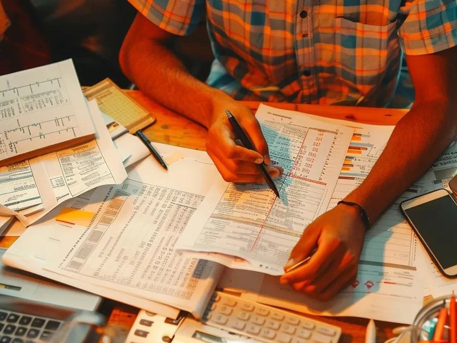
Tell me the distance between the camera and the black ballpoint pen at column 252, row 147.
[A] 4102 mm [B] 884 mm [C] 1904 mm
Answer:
[B] 884 mm
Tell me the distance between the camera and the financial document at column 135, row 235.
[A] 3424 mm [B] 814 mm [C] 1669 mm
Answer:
[B] 814 mm
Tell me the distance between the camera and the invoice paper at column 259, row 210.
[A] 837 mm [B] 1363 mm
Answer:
[A] 837 mm
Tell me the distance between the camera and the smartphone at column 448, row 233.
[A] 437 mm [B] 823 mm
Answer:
[B] 823 mm
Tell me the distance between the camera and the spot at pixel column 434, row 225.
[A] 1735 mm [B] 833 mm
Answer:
[B] 833 mm
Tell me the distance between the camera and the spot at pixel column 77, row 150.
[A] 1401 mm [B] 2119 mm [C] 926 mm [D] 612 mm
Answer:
[C] 926 mm
